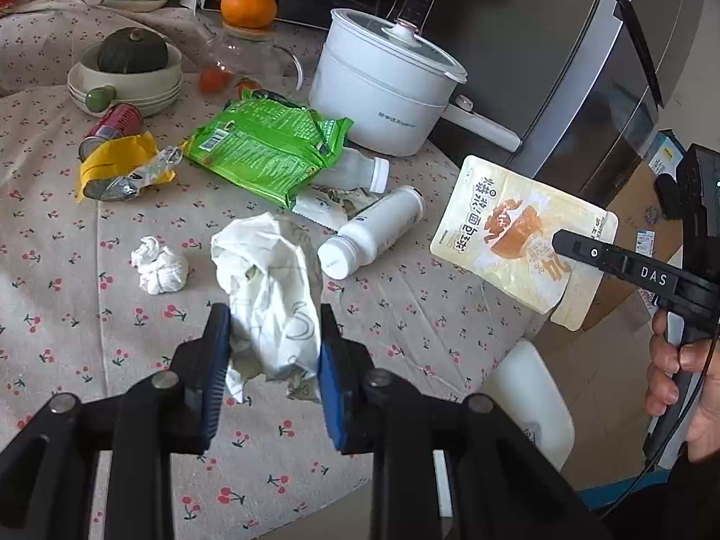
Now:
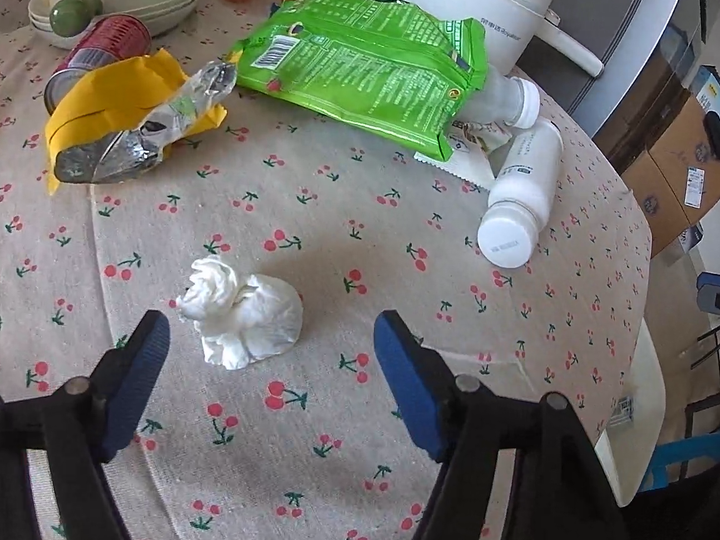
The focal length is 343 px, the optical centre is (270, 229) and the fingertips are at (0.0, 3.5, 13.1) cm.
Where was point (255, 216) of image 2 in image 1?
[181, 230]
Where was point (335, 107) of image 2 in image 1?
[236, 177]
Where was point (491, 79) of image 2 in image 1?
[346, 160]
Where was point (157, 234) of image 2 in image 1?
[129, 231]
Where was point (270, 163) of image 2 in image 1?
[197, 205]
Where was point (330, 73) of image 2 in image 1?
[239, 156]
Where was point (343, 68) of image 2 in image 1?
[247, 153]
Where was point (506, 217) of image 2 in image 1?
[332, 244]
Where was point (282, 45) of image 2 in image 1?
[218, 136]
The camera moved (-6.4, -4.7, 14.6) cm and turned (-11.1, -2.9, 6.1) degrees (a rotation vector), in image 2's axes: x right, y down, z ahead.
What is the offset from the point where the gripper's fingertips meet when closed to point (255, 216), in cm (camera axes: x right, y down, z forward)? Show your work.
Same point in image 1: (181, 230)
Lens distortion: small
Corrected for the turn = (181, 230) rotated by (11.1, 2.9, -6.1) degrees = (195, 172)
Disparity in x = 195 - 255 = -60 px
Pixels from centre = 195 - 270 = -75 px
Depth = (focal length × move right - pixels from centre × move ahead) / disparity = (343 × (-6.4) - (-75) × 14.6) / (-60) = (-2195.2 - (-1095)) / (-60) = -1100.2 / (-60) = 18.3 cm
Right of the camera = (x - centre x) × depth / focal length = (255 - 270) × 18.3 / 343 = -0.8 cm
Down from the camera = (y - centre y) × depth / focal length = (216 - 229) × 18.3 / 343 = -0.7 cm
Offset = (right, down, depth) - fingertips = (-0.8, -0.7, 18.3) - (0.0, 3.5, 13.1) = (-0.8, -4.2, 5.2) cm
Between the fingers? no
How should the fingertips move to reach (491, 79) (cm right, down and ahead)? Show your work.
Same point in image 1: (346, 160)
Lens distortion: too large to triangulate
Depth by eye ≈ 18.6 cm
Right of the camera ≈ 15.5 cm
Down from the camera ≈ -10.4 cm
Offset = (right, down, depth) - fingertips = (15.5, -10.4, 18.6) - (0.0, 3.5, 13.1) = (15.5, -13.9, 5.5) cm
Between the fingers? no
